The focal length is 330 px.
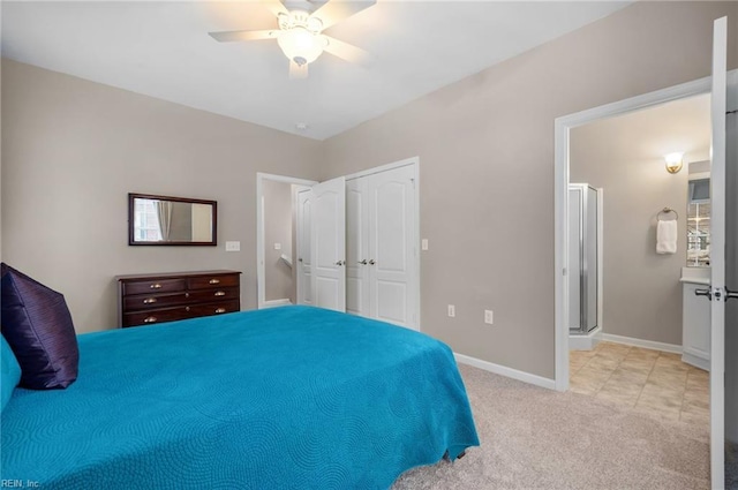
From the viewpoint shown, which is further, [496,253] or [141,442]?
[496,253]

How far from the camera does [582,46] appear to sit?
96.6 inches

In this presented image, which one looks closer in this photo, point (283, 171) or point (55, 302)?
point (55, 302)

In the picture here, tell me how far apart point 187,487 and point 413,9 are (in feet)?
8.88

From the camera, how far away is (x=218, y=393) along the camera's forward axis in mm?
1087

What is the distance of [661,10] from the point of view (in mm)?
2113

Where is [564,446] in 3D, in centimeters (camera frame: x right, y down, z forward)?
(108, 111, 184)

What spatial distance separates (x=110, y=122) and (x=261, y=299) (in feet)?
7.84

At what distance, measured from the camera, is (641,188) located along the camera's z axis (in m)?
3.78

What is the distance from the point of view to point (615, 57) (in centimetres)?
231

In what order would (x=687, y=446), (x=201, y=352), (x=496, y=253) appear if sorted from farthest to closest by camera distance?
(x=496, y=253)
(x=687, y=446)
(x=201, y=352)

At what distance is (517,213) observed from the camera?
9.24 feet

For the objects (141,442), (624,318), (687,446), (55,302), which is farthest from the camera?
(624,318)

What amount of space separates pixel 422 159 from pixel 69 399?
10.7 ft

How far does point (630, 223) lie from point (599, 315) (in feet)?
3.72

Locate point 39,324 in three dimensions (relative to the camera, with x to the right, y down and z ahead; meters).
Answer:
(-1.09, 0.26, 1.11)

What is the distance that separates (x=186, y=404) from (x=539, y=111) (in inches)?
118

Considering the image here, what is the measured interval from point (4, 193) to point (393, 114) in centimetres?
362

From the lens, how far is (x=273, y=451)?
1.00m

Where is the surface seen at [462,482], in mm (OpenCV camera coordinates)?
(441, 1114, 1566)

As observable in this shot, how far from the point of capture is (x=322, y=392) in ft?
3.83

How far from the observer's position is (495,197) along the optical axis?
2.96 m

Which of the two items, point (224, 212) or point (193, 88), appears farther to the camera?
point (224, 212)
